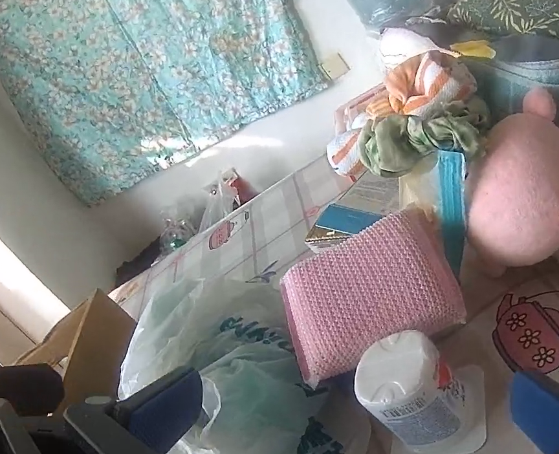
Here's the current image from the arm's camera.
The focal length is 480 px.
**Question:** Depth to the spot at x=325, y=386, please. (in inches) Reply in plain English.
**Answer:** In this image, the depth of the spot at x=325, y=386 is roughly 13 inches.

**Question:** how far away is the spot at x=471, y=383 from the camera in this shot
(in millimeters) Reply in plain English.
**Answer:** Measured from the camera, the spot at x=471, y=383 is 286 millimeters away.

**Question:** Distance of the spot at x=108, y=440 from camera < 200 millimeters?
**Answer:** Yes.

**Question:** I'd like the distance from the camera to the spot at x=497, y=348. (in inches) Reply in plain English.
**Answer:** Relative to the camera, the spot at x=497, y=348 sits at a depth of 11 inches.

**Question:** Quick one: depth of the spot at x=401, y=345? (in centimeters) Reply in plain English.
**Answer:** The camera sees the spot at x=401, y=345 at a depth of 26 centimeters.

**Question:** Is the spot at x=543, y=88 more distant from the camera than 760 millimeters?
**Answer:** No.

